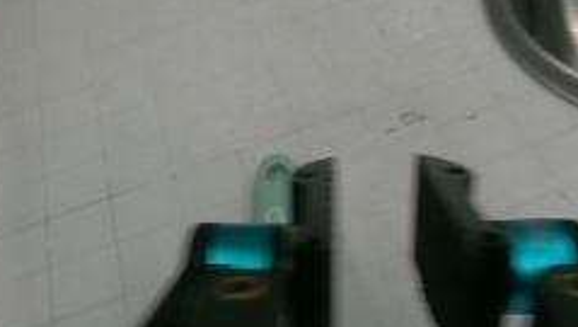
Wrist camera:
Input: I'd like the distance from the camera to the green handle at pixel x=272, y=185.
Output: 18.1 cm
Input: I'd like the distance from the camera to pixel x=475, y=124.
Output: 18.2 cm
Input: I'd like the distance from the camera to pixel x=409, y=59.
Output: 20.5 cm
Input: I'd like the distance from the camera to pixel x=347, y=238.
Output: 16.6 cm
